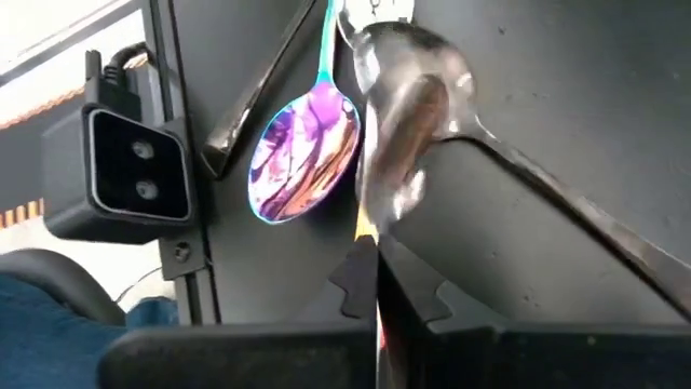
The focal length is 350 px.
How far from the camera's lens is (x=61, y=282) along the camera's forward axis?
1.410 ft

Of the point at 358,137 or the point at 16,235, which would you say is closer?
the point at 358,137

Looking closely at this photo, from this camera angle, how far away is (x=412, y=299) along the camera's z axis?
7.1cm

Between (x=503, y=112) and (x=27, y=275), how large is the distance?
55.0cm

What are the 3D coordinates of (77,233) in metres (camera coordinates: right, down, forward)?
(-0.097, 0.014, 0.124)

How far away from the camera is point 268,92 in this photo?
0.173 meters

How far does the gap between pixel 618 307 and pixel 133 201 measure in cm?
17.5

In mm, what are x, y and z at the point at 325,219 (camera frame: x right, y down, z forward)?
(-8, 11, 149)

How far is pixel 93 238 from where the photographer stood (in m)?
0.132

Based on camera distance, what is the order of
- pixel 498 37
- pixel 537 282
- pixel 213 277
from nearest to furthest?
pixel 537 282, pixel 498 37, pixel 213 277

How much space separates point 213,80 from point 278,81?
0.040 meters

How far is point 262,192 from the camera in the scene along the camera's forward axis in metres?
0.130

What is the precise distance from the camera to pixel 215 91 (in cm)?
18.3

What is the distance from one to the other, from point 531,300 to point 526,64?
90 millimetres

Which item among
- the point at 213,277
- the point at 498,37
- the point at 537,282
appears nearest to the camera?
the point at 537,282

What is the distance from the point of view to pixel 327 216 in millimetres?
149

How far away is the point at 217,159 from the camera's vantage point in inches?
6.73

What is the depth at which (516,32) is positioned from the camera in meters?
0.140

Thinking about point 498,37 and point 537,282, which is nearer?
point 537,282

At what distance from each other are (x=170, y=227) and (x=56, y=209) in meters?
0.039

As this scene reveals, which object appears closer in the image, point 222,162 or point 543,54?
point 543,54

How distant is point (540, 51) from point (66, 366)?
0.465 meters

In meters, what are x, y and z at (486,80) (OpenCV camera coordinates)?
(0.057, -0.046, 0.140)
